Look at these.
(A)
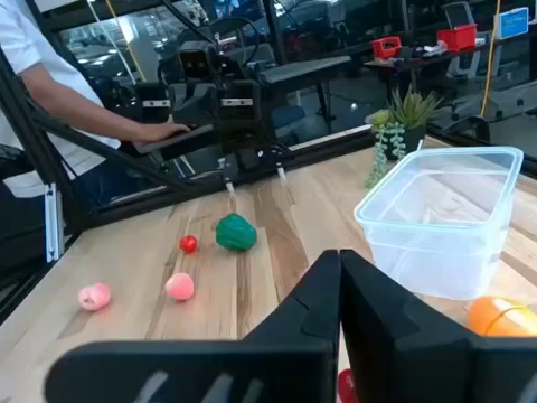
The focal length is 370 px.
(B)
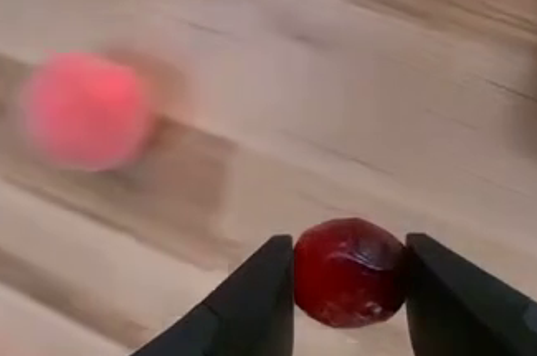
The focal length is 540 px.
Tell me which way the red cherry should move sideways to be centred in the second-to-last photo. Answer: right
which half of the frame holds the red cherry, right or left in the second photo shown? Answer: right
